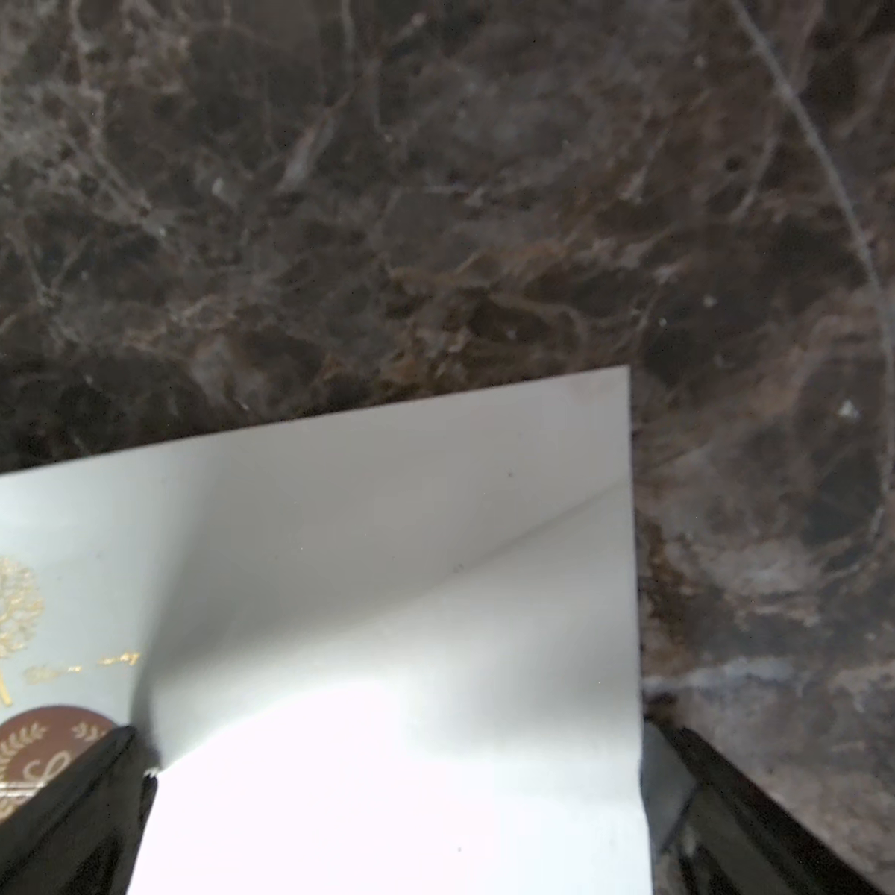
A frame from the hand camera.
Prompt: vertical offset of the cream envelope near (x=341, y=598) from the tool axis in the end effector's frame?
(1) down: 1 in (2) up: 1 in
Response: 2

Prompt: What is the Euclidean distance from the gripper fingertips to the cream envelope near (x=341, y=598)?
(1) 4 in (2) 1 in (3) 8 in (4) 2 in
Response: 2

